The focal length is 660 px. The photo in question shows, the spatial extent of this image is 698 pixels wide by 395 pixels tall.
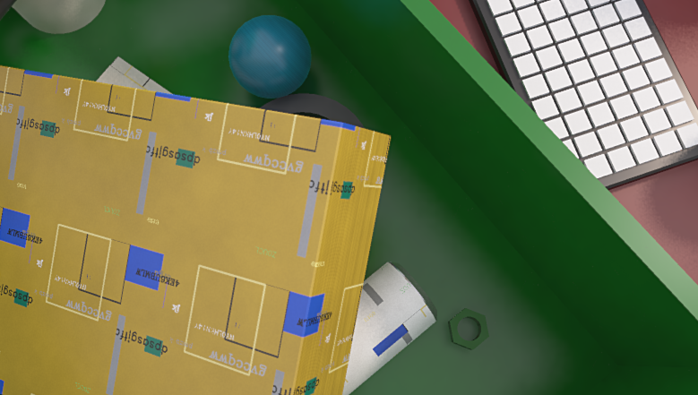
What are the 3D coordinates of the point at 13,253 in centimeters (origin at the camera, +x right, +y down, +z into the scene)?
(-20.0, 3.4, 39.6)

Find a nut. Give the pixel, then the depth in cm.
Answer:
[478, 322], 46.8 cm

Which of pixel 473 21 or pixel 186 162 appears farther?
pixel 473 21

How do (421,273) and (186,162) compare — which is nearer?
(186,162)

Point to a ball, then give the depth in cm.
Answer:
(270,56), 46.9 cm

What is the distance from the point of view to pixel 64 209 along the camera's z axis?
37.9cm

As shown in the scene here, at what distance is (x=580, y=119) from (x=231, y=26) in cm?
29.1

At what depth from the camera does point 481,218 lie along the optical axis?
1.638 feet

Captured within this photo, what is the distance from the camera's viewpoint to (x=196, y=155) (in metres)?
0.341

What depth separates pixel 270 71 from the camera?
1.551 feet

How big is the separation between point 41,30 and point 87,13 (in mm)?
44

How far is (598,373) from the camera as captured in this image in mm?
469

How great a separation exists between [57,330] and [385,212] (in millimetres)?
240

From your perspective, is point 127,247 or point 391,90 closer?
point 127,247

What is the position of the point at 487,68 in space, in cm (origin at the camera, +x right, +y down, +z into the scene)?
(7.4, -6.9, 34.9)

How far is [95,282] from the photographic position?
0.369 metres

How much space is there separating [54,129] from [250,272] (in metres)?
0.155

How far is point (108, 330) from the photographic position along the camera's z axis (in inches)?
14.34

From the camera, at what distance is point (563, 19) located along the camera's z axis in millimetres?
524
